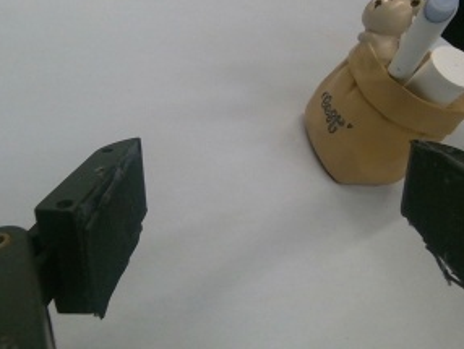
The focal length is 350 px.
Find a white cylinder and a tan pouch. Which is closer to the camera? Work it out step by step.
White cylinder: pixel (446, 75), depth ≈ 16.8 cm
Tan pouch: pixel (365, 116), depth ≈ 20.1 cm
Depths: 16.8 < 20.1
Answer: white cylinder
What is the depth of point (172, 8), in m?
0.313
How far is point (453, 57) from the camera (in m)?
0.175
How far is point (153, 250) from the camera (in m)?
0.161
